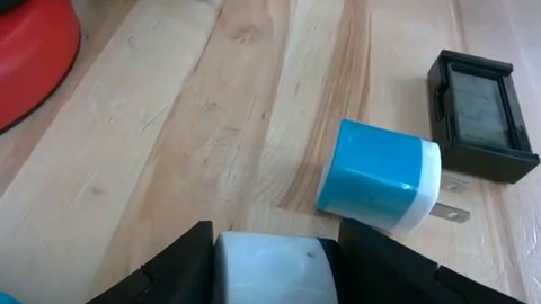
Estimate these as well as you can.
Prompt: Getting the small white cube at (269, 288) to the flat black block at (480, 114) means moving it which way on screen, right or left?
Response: right

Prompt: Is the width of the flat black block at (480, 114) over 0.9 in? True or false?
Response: true

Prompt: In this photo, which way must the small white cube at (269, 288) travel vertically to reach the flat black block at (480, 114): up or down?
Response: up

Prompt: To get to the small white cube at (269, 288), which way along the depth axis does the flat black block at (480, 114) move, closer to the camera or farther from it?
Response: closer

